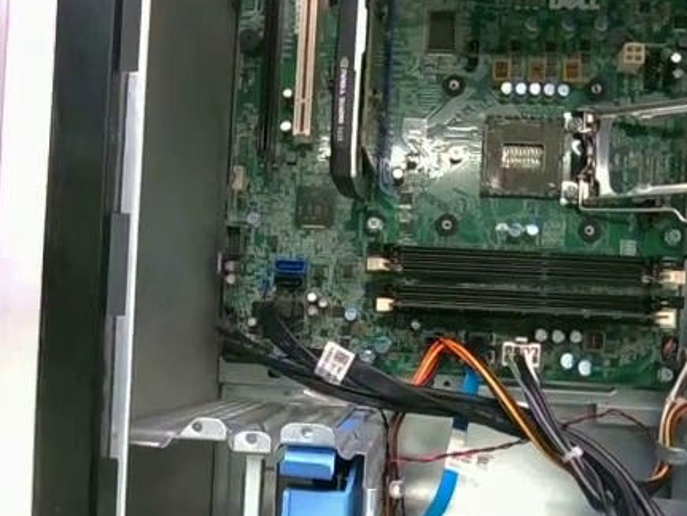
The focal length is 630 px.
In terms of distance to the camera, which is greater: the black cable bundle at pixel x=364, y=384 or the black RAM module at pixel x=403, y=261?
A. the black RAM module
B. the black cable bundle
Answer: A
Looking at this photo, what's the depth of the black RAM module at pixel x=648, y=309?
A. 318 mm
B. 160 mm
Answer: A
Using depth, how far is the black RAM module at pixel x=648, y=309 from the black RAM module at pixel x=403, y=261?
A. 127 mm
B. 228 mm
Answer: A
